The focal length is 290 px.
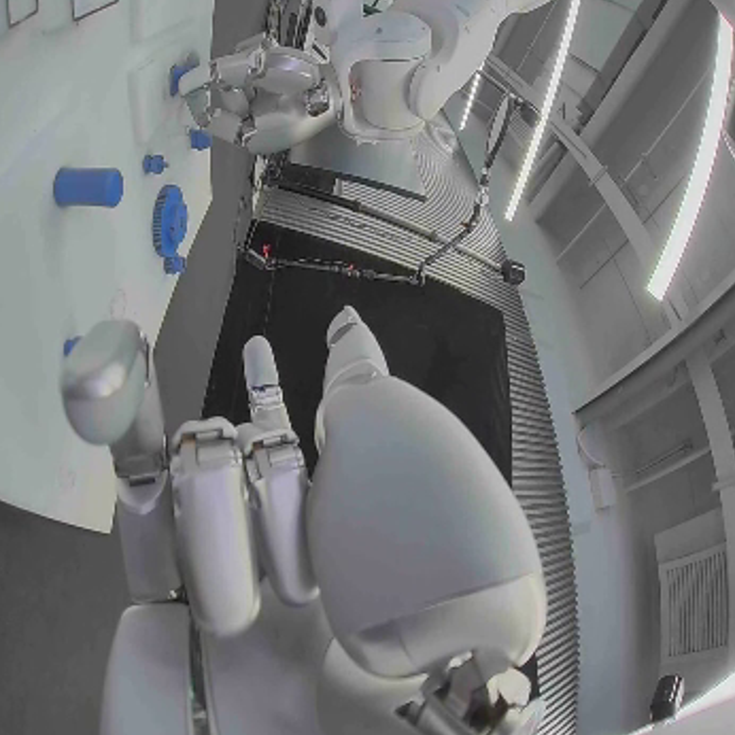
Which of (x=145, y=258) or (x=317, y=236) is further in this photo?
(x=317, y=236)

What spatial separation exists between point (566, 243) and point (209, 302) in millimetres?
3529

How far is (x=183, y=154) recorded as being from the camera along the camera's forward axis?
9.76 inches

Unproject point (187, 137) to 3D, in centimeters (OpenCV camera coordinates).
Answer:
(-19.7, -21.3, 24.7)

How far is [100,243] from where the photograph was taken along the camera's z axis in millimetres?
141

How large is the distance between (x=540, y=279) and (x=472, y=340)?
69.85 inches

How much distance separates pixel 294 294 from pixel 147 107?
907 mm

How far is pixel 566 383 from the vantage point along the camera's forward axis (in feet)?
6.562

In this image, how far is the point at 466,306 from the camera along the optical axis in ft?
4.260

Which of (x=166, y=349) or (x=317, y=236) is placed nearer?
(x=166, y=349)

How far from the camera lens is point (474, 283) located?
4.575 ft

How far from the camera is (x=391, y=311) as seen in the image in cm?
114.8

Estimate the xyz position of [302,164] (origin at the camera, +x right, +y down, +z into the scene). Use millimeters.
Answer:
(-147, -385, 606)

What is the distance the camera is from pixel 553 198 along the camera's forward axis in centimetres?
283.3

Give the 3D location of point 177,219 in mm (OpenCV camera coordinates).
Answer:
(-190, -124, 239)

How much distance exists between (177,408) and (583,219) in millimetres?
3652

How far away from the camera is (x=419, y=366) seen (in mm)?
1100

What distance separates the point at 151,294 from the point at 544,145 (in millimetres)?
4236

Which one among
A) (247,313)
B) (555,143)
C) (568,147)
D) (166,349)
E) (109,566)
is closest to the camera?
(109,566)

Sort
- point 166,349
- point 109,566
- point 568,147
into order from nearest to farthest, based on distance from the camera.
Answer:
point 109,566, point 166,349, point 568,147

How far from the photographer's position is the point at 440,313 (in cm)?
123.1

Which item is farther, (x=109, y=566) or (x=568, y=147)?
(x=568, y=147)

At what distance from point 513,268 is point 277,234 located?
1.029 metres
